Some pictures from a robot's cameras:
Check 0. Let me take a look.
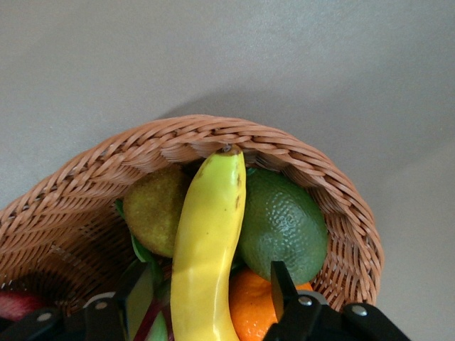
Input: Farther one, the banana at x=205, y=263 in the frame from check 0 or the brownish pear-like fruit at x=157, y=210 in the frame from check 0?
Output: brownish pear-like fruit
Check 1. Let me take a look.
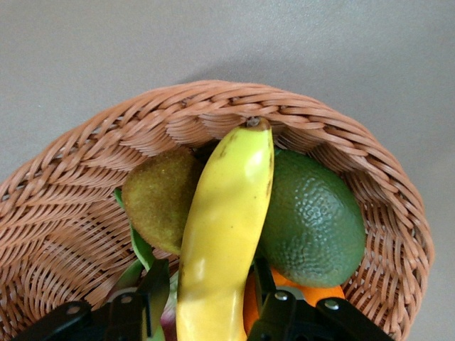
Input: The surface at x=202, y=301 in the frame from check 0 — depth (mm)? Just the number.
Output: 157
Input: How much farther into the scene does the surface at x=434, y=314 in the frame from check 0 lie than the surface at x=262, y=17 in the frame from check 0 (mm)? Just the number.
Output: 83
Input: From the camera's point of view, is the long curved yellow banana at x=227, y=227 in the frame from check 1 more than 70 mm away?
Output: yes
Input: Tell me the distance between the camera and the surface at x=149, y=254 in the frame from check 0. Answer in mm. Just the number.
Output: 201
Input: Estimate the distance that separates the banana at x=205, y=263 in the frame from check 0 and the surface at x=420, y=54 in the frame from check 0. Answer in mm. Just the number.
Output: 225
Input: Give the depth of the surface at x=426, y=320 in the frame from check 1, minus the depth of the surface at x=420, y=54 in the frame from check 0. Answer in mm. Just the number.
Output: 44
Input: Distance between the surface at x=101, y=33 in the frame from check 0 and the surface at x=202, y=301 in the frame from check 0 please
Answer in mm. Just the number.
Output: 200
